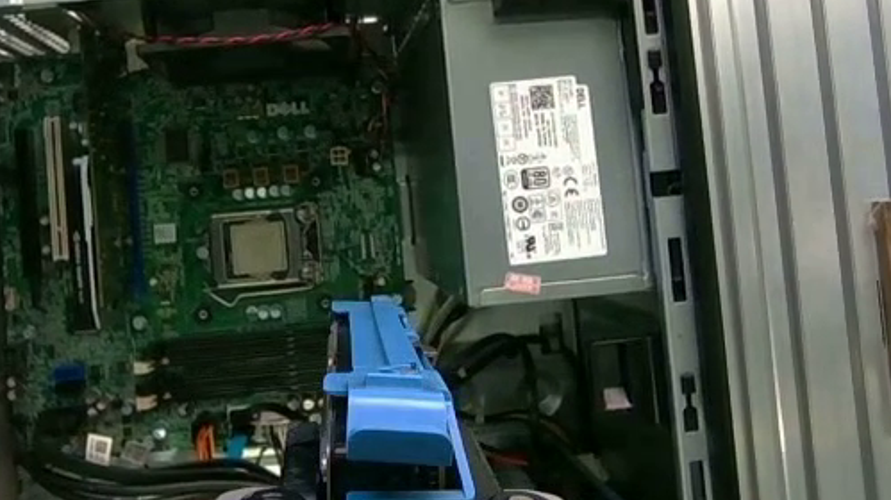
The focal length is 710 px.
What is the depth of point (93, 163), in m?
0.36
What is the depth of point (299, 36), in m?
0.29
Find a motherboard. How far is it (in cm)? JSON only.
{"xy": [188, 220], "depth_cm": 42.9}
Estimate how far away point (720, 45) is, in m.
0.47
